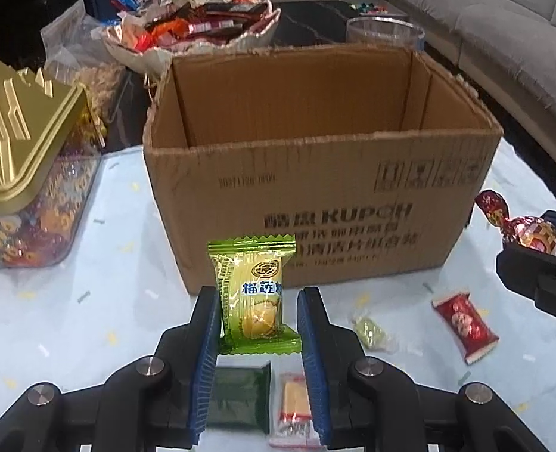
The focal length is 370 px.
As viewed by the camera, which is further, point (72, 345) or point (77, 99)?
point (77, 99)

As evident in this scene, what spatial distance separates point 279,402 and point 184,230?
0.139 meters

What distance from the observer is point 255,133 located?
354 millimetres

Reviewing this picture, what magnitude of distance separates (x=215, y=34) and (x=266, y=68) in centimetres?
22.0

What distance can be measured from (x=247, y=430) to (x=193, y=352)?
182 mm

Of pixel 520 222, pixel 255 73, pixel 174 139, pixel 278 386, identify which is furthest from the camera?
pixel 255 73

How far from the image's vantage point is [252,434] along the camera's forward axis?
22.7 centimetres

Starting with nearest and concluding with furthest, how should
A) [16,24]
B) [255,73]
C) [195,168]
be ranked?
[195,168], [255,73], [16,24]

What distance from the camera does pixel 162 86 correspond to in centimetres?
25.4

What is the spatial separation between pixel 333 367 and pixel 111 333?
255 millimetres

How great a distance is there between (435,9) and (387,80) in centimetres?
125.9

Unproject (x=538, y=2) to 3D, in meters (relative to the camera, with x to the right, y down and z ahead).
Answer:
(1.250, -1.014, 1.147)

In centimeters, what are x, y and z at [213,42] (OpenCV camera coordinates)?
(-9.1, -26.2, 47.1)

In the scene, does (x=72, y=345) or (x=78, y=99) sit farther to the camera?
(x=78, y=99)

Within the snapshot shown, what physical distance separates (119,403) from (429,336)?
10.46 inches

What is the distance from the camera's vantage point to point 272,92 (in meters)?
0.322

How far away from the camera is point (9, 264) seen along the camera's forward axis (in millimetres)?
312

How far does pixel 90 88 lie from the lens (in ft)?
1.790

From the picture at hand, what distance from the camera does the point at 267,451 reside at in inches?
8.61

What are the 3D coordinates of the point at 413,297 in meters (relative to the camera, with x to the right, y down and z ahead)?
(0.117, 0.062, 0.299)

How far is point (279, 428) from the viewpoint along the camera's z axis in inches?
8.80

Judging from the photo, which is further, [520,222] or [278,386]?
[278,386]

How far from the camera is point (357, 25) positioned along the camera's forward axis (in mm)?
402
